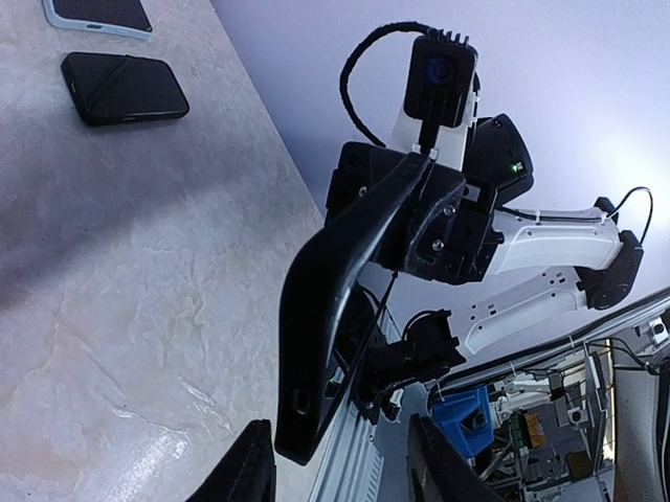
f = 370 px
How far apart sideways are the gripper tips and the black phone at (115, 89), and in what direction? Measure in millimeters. 197 millimeters to the left.
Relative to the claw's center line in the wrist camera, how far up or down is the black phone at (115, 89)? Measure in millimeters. 100 millimeters up.
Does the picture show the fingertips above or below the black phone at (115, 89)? Below.
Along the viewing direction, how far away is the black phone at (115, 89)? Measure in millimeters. Approximately 268 millimeters.
